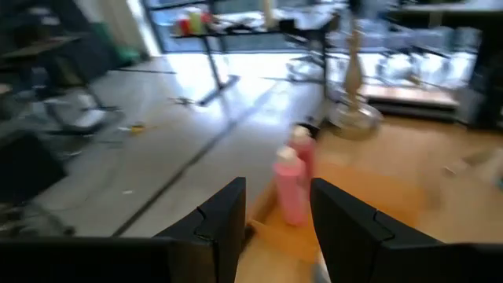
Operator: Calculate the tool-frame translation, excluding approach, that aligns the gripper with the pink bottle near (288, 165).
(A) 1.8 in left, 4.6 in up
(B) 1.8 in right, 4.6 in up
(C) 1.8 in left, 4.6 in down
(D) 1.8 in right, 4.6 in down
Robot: D
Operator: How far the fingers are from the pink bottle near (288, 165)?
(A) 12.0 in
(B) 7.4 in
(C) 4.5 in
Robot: A
